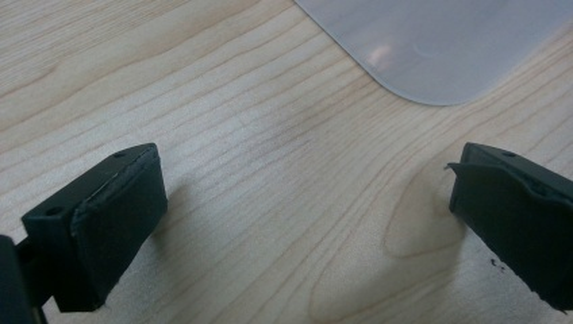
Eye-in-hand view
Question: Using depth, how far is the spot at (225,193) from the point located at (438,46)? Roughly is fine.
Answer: 11 cm

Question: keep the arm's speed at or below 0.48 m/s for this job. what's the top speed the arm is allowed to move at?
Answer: 0.48 m/s

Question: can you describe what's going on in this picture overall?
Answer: two dark gripper fingers reach in from the lower left and right, held apart with nothing between them. below them is a light surface with a wood-grain pattern. a see-through, greyish flat piece with a rounded corner pokes in at the top right.

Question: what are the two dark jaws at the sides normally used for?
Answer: gripping and picking things up

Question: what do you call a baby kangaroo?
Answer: a joey

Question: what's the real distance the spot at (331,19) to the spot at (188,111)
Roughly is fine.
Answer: 7 cm

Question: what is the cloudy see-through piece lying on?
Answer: it's lying on a light surface with a wood-grain pattern.

